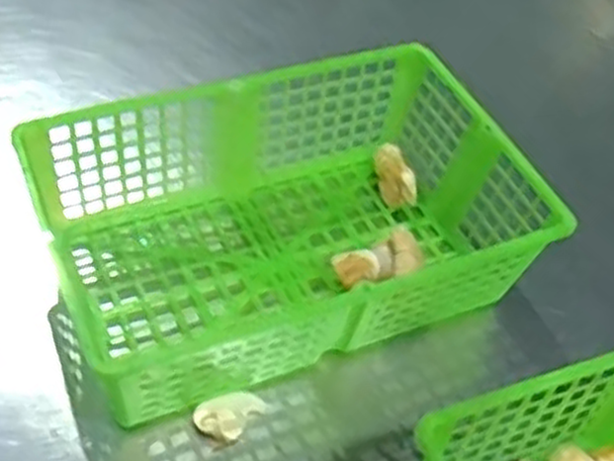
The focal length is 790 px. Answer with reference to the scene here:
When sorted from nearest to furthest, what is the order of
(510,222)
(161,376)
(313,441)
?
1. (161,376)
2. (313,441)
3. (510,222)

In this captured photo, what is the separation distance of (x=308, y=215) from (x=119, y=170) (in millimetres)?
160

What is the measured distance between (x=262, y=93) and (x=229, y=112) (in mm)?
30

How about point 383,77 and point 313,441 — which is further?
point 383,77

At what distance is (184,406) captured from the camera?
52.2 cm

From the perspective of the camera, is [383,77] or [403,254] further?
[383,77]

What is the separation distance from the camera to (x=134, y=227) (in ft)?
2.07

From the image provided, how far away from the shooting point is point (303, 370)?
569 millimetres

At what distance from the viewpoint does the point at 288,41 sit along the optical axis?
85.5 cm

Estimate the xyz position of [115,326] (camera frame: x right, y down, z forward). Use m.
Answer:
(-0.136, 0.069, 0.559)

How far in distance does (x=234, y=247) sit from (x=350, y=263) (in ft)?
0.31

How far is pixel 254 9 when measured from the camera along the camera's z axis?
33.56 inches

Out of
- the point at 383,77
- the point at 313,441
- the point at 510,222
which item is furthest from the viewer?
the point at 383,77

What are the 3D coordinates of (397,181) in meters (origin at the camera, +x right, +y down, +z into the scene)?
(0.077, -0.041, 0.678)

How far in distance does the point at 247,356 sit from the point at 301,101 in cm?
23.9

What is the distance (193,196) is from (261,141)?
0.07 metres

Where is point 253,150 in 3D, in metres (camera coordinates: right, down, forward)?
(-0.045, -0.067, 0.663)

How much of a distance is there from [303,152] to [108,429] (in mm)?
288

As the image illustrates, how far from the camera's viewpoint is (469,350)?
1.984 ft

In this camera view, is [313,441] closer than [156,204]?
Yes

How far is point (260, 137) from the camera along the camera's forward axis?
65.7cm

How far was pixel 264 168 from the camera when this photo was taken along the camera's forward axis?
2.229ft

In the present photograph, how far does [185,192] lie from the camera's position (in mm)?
655
